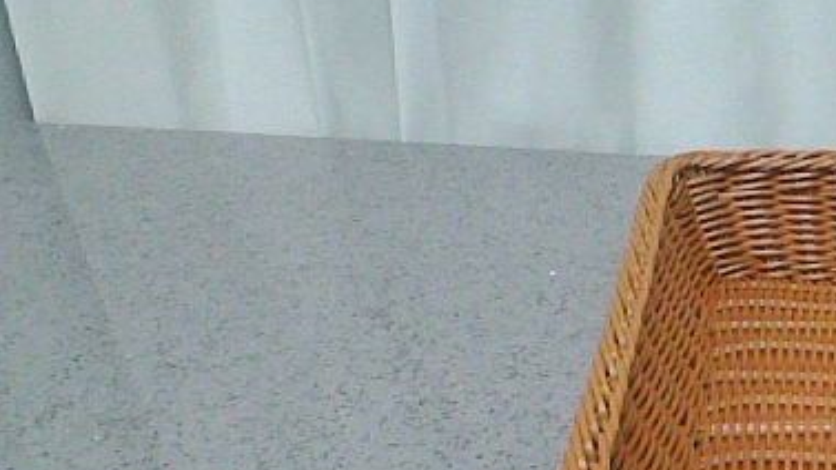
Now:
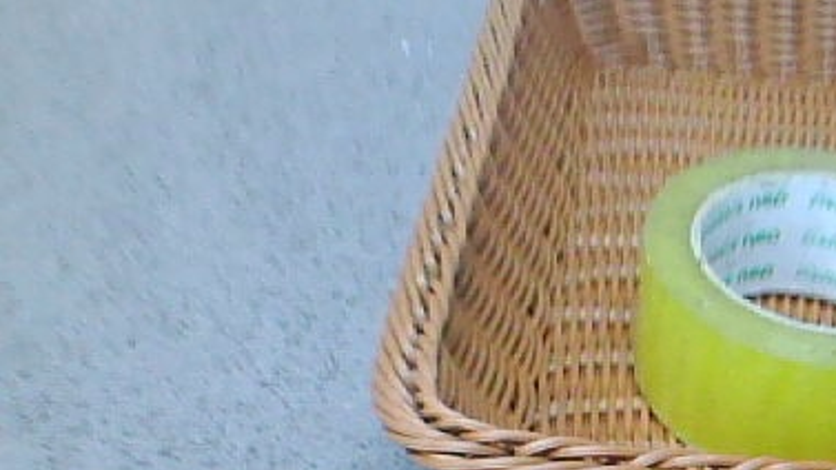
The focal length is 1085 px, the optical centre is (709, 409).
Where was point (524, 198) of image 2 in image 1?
[664, 393]
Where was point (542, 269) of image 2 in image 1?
[680, 455]
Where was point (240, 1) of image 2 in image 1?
[410, 241]
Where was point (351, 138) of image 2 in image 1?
[506, 352]
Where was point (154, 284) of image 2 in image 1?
out of view
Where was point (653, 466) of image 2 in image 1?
out of view
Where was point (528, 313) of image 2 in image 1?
out of view
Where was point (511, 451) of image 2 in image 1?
out of view
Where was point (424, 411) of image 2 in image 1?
out of view
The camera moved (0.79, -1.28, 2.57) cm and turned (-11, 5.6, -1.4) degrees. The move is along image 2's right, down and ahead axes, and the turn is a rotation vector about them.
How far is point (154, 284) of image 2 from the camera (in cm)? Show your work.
In image 1: out of view, so can't triangulate
Depth ≈ 38.7 cm
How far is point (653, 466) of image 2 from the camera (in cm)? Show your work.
In image 1: out of view, so can't triangulate
Depth ≈ 26.0 cm
